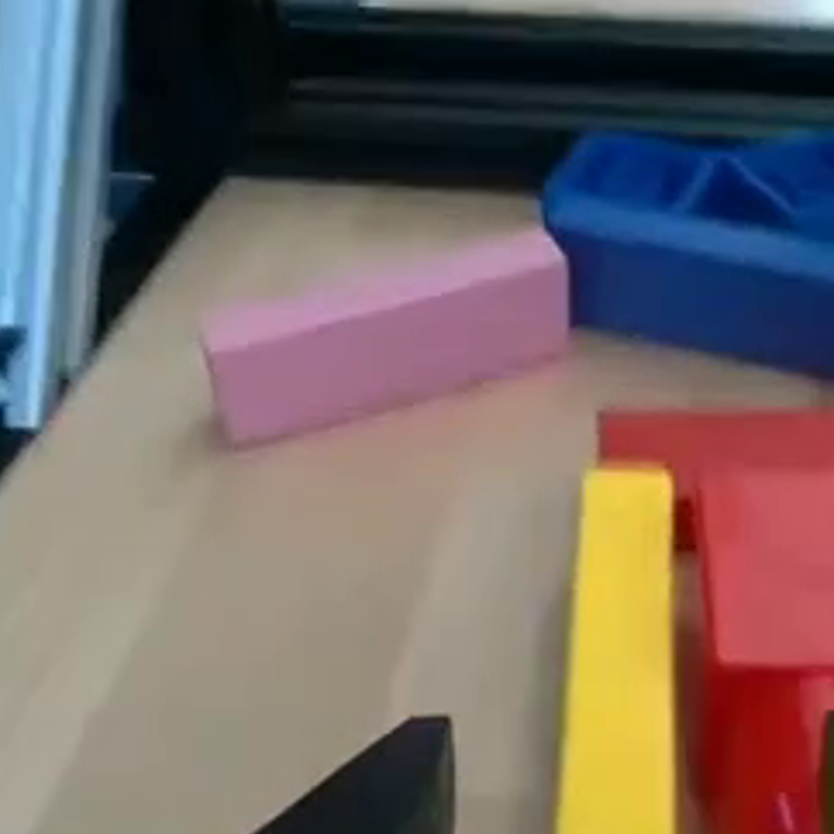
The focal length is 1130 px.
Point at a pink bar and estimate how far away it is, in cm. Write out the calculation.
Pixel: (391, 325)
Opposite edges: (211, 383), (570, 287)
Span in pixels = √((570 - 211)² + (383 - 287)²) = 372 px
True span ≈ 7.2 cm
Depth = focal length · true span / span in pixels = 1130 · 7.2 / 372 = 21.9 cm
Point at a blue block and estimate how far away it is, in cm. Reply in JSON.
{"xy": [749, 215], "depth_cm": 24.3}
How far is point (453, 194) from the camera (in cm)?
28.4
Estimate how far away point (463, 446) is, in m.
0.216
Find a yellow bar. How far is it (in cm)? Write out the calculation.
Pixel: (618, 715)
Opposite edges: (560, 721), (677, 721)
Span in pixels = 677 - 560 = 117 px
True span ≈ 1.5 cm
Depth = focal length · true span / span in pixels = 1130 · 1.5 / 117 = 14.5 cm
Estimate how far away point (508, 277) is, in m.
0.216
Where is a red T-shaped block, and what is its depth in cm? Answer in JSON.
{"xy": [818, 594], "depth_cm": 14.8}
